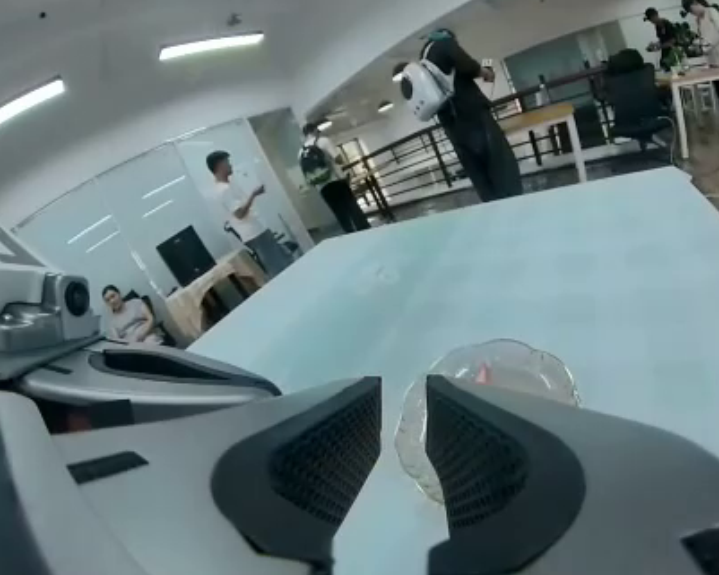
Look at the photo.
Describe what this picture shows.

A gripper with two dark fingers is held over a pale table near a clear scalloped glass dish with something pinkish-red in it, while several people stand or sit in the room beyond.

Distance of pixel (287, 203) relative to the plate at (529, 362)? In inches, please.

Estimated: 158.0 inches.

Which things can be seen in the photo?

A gripper with dark textured fingers, a clear glass dish, a pale table, several people, a white backpack, a black office chair, a railing and ceiling lights are in view.

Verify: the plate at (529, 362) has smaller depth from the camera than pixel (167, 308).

yes

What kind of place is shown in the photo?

It is an indoor room like an office or workspace, with glass panels, ceiling lights and tables.

